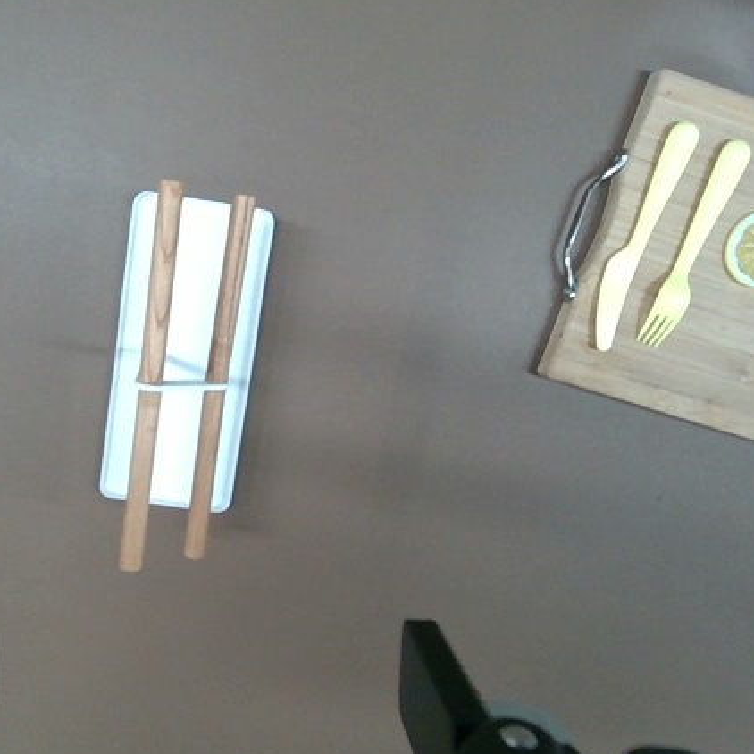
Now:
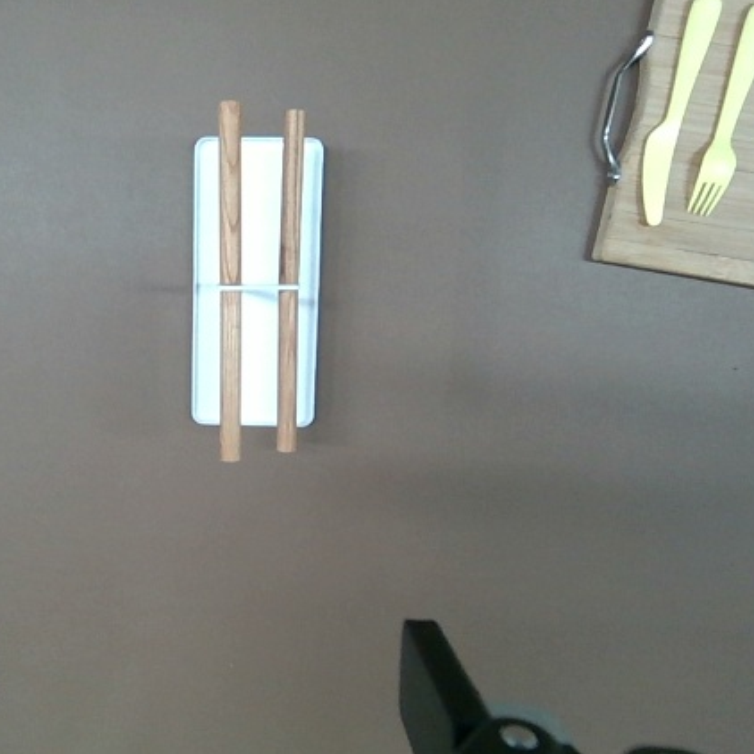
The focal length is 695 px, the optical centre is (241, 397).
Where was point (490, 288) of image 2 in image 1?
[430, 390]
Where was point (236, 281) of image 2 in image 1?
[157, 380]
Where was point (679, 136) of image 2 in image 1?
[640, 263]
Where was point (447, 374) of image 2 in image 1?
[375, 472]
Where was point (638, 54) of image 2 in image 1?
[610, 173]
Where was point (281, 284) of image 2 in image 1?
[208, 383]
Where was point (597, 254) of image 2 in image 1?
[543, 369]
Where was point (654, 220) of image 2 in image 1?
[604, 345]
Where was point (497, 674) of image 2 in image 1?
out of view
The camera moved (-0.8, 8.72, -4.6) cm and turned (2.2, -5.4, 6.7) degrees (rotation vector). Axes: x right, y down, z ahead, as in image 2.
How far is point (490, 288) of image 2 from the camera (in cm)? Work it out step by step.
Same point in image 1: (430, 390)
Lens distortion: small
Without the rotation = (430, 390) rotated by (-2.2, 5.4, -6.7) degrees = (502, 390)
Parallax in y = 390 − 288 = 102 px
Pixels from centre = 390 − 397 = -7 px
Depth = (focal length × move down − pixels from centre × move ahead) / parallax = (695 × 8.72 − (-7) × (-4.6)) / 102 = (6060.4 − 32.2) / 102 = 6028.2 / 102 = 59.1 cm
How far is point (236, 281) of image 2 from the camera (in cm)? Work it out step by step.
Same point in image 1: (157, 380)
Lens distortion: small
Without the rotation = (157, 380) rotated by (-2.2, 5.4, -6.7) degrees = (223, 413)
Parallax in y = 413 − 281 = 132 px
Pixels from centre = 413 − 397 = 16 px
Depth = (focal length × move down − pixels from centre × move ahead) / parallax = (695 × 8.72 − 16 × (-4.6)) / 132 = (6060.4 − (-73.6)) / 132 = 6134 / 132 = 46.5 cm
